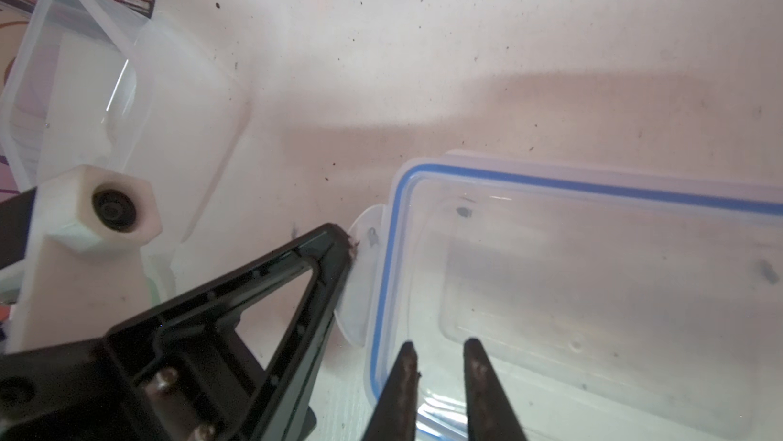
Query: teleop check: sideways distance from claw to the blue-rimmed lid in m?
Result: About 0.094 meters to the right.
Query: remaining TCP advance to the blue-rimmed lid in m?
Result: Roughly 0.025 meters ahead of the tips.
